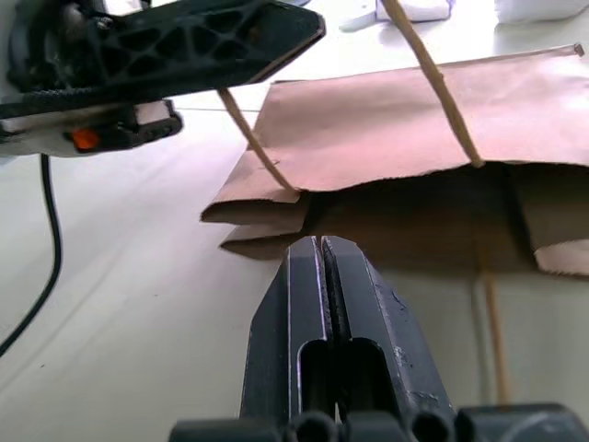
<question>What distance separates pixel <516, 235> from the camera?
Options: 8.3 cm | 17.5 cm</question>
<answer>17.5 cm</answer>
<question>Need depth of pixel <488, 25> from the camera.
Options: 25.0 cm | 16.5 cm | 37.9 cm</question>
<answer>37.9 cm</answer>
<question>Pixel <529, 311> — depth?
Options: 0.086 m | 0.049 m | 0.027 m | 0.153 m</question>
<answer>0.153 m</answer>
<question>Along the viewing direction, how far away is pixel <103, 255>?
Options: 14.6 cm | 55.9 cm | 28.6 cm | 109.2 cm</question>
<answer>28.6 cm</answer>
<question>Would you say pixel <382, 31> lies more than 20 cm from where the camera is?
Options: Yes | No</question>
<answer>Yes</answer>
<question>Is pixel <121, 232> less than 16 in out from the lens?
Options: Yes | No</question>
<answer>Yes</answer>
